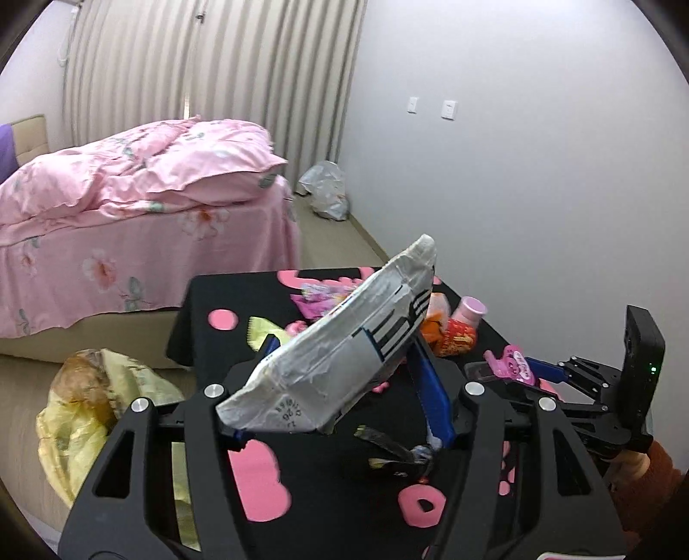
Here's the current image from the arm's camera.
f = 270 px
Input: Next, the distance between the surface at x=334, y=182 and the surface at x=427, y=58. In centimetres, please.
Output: Approx. 115.3 centimetres
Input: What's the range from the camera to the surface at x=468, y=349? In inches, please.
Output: Approx. 15.1 inches
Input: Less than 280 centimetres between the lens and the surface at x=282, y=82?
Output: Yes
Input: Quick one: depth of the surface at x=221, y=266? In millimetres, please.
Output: Approx. 577 millimetres
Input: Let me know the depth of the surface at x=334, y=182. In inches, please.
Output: Approx. 75.9 inches
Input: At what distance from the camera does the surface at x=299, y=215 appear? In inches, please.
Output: Approx. 79.7 inches
